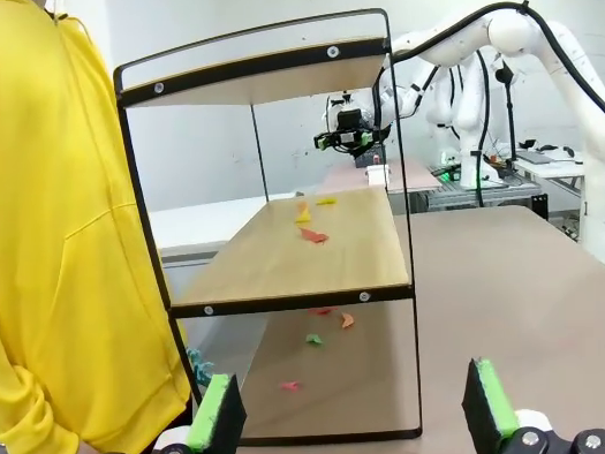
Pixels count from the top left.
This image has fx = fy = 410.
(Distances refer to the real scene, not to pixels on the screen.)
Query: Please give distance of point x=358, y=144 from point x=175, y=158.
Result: 167.0 cm
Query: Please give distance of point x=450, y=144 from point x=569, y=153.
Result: 81.6 cm
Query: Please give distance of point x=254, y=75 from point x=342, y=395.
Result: 33.7 cm
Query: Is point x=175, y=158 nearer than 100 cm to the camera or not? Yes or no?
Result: no
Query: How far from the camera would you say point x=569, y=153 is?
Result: 226.9 cm
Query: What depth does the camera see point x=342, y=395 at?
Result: 42.9 cm
